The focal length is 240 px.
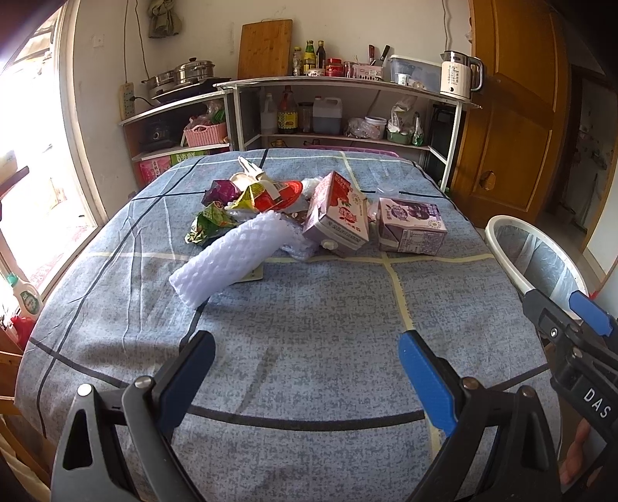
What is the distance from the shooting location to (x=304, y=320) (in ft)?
0.586

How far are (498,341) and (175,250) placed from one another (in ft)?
1.119

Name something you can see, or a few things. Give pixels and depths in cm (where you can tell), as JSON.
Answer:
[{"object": "white foam net sleeve", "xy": [228, 263]}, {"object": "bright window", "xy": [35, 155]}, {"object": "blue checked cloth", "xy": [309, 328], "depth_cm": 17.2}, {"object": "red-and-purple carton", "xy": [338, 214], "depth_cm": 20.0}, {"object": "purple carton", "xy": [411, 228], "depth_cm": 21.5}]

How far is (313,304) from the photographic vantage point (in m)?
0.191

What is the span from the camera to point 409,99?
0.891m

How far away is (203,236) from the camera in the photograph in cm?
22.5

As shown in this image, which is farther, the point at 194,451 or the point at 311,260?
the point at 311,260

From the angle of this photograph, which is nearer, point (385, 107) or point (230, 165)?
point (230, 165)

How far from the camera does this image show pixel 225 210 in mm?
257

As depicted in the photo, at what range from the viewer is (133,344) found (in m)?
0.144

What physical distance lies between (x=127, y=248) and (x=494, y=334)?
1.365ft

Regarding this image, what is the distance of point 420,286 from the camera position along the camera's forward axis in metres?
0.200

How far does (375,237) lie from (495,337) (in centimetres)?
16.9

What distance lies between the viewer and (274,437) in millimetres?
111

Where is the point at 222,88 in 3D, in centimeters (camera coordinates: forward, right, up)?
(78.9, -36.9, 78.3)

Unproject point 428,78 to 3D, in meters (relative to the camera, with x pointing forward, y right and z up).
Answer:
(0.802, 0.624, 0.949)

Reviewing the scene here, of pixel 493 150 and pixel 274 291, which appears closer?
pixel 274 291

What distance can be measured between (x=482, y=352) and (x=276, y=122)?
1.349m
